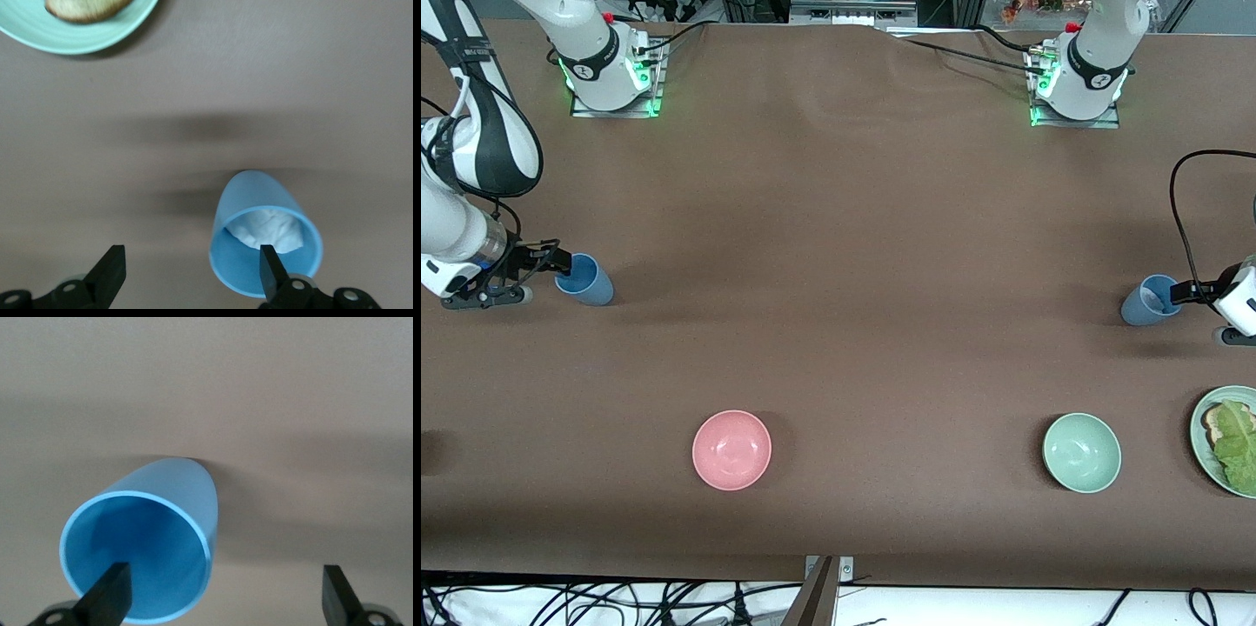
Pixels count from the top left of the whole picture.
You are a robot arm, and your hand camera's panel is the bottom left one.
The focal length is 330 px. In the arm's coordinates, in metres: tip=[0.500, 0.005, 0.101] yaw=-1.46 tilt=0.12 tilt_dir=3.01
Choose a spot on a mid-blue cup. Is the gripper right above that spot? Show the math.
Mid-blue cup: pixel (141, 543)
Going straight down, the gripper lands at: (240, 495)
Gap right in the image ≈ -0.067 m
Gap up in the image ≈ -0.017 m
Image right, in the arm's axes = (cos(yaw), sin(yaw)) = (cos(-1.46), sin(-1.46)) = (0.111, -0.994)
Image up, in the arm's axes = (-sin(yaw), cos(yaw)) = (0.994, 0.111)
Move = gap right · image right + gap up · image up = -0.067 · (0.111, -0.994) + (-0.017) · (0.994, 0.111) = (-0.024, 0.065) m
Target = tip + move = (0.500, 0.005) + (-0.024, 0.065) = (0.476, 0.070) m
Length of the move = √((-0.024)² + 0.065²) = 0.069 m
Lined up (within 0.02 m)? 0.069 ≥ 0.02, so no
